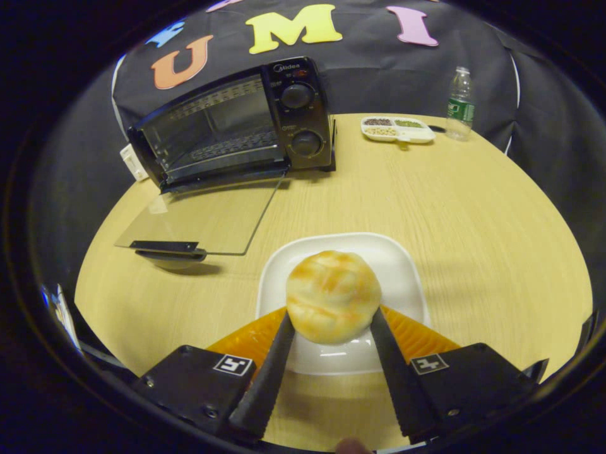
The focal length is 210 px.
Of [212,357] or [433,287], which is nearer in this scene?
[212,357]

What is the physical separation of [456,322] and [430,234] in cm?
11.6

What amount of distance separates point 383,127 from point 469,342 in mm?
429

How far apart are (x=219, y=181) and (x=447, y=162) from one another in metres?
0.410

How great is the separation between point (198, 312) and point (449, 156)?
494mm

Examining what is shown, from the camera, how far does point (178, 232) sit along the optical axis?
299 millimetres

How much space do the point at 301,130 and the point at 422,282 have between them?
250 millimetres

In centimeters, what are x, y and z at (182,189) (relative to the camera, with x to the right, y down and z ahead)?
(-23.5, -8.1, 33.1)

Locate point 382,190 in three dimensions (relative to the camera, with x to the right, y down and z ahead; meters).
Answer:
(0.112, -0.059, 0.265)

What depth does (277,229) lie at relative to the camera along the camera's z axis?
25.0 centimetres

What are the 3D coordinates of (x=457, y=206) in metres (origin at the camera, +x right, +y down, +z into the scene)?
(0.205, -0.034, 0.212)

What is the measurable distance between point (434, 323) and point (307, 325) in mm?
114

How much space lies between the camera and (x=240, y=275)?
0.694 feet

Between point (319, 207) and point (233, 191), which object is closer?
point (319, 207)

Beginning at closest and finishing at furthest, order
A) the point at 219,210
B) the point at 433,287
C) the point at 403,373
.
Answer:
the point at 403,373
the point at 433,287
the point at 219,210

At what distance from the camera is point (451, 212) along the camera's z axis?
0.208 meters

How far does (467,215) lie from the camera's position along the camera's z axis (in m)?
0.197

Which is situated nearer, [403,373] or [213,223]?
[403,373]

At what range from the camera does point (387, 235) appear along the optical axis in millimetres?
211

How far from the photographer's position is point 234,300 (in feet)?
0.624

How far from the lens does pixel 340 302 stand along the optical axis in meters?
0.117

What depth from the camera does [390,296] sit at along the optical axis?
6.30 inches

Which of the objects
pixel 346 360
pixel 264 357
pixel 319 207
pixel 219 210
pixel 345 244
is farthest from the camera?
pixel 219 210
